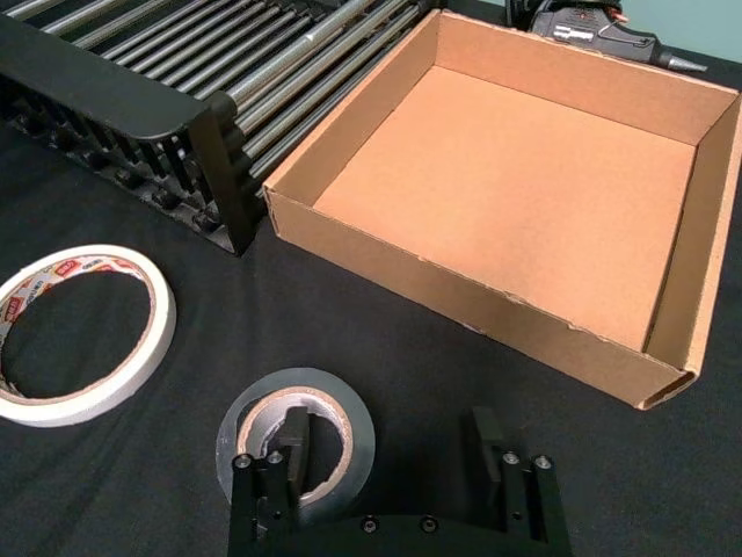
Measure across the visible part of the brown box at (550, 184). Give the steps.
True span ≈ 20.3 cm
Endpoints: (354, 91), (720, 265)
Span in the image = √((720 - 354)² + (265 - 91)²) = 405 px
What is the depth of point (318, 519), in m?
0.167
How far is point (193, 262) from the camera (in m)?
0.248
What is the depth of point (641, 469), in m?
0.185
